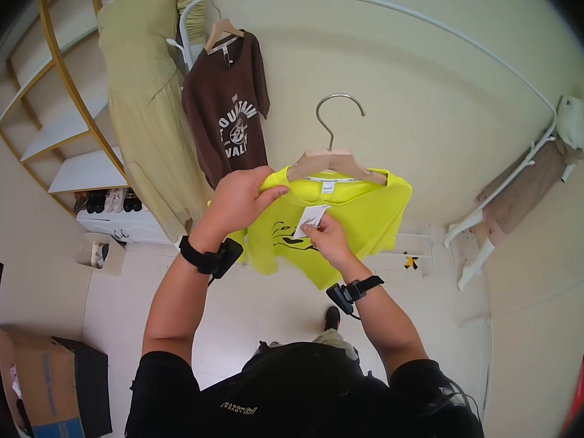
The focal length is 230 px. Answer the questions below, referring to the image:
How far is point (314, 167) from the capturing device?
302mm

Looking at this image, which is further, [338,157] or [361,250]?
[361,250]

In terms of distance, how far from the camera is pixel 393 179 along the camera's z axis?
1.137ft

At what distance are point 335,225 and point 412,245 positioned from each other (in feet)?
4.629

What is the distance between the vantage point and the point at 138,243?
147.0cm

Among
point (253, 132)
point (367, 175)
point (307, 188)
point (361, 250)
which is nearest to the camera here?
point (367, 175)

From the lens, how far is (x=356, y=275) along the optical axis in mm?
403

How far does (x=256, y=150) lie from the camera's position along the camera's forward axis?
86.5 centimetres

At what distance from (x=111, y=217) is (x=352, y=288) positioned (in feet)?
5.071

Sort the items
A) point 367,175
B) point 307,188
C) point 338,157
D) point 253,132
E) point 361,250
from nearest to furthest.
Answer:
point 338,157 < point 367,175 < point 307,188 < point 361,250 < point 253,132

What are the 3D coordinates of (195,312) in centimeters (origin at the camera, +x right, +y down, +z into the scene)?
(-15.4, 14.8, 31.4)

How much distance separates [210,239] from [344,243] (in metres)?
0.253

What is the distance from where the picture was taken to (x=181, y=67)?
56.2cm

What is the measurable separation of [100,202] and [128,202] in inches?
10.28

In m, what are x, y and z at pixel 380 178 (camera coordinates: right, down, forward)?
(0.142, -0.065, 0.340)

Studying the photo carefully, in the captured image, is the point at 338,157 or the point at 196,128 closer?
the point at 338,157

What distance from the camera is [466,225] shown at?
4.647ft

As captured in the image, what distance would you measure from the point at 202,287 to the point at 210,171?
1.231 feet

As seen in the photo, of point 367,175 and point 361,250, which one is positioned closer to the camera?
point 367,175

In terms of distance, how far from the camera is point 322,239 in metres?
0.427

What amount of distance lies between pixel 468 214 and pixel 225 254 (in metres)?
1.792

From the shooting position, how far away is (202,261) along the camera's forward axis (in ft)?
0.995

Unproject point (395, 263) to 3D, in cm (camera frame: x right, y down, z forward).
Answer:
(76.8, 32.5, 152.4)
